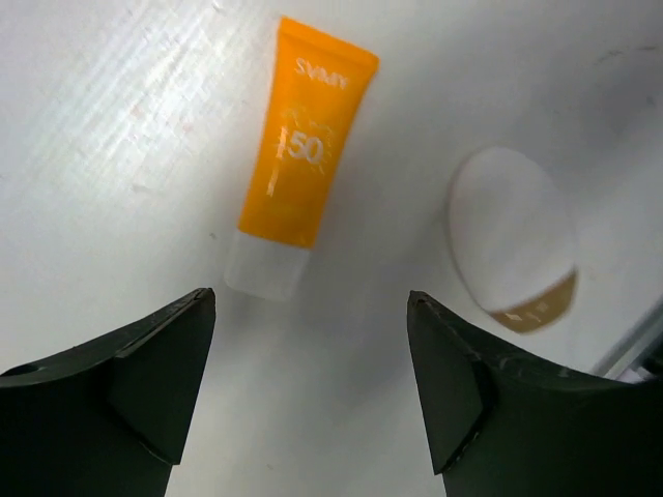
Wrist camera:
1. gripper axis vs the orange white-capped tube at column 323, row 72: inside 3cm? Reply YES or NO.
NO.
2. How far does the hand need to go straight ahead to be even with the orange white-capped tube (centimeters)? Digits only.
8.1
